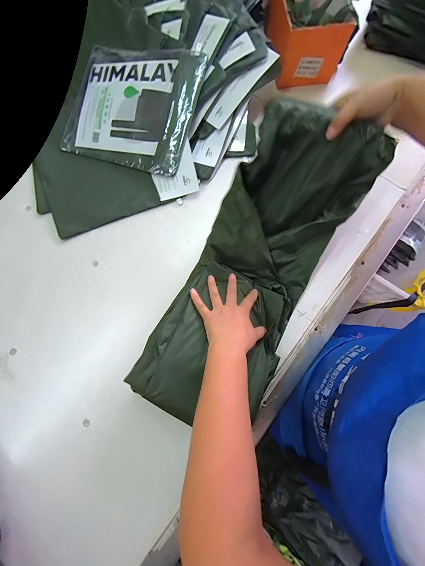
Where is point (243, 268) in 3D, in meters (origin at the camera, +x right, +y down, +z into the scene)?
(0.066, -0.030, 0.452)

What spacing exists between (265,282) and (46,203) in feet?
1.806

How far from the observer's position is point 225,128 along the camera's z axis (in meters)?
0.511

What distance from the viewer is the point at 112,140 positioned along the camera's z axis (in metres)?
0.523

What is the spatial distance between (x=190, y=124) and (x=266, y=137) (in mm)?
234

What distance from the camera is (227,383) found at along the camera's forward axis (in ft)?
0.896

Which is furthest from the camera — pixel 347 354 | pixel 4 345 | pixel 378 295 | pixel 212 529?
pixel 378 295

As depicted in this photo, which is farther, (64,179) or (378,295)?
(378,295)

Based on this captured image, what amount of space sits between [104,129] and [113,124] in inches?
1.02

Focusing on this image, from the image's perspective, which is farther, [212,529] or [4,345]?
[4,345]

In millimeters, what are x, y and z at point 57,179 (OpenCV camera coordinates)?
(-382, -256, 525)

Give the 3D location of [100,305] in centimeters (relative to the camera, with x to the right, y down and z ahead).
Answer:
(-24.9, 5.0, 47.5)

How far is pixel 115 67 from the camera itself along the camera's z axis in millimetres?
518

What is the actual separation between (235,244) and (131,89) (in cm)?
45.6

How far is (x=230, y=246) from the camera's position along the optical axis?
430 millimetres

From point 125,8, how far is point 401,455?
3.090 feet

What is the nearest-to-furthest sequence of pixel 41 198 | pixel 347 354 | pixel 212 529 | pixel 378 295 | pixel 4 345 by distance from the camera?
pixel 212 529 → pixel 347 354 → pixel 4 345 → pixel 41 198 → pixel 378 295

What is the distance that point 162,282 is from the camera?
488mm

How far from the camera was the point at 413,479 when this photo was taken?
140 millimetres

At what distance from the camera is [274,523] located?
0.852 meters

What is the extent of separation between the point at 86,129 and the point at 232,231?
465mm

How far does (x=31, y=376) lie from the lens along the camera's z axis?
1.465ft

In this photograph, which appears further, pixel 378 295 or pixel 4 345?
pixel 378 295
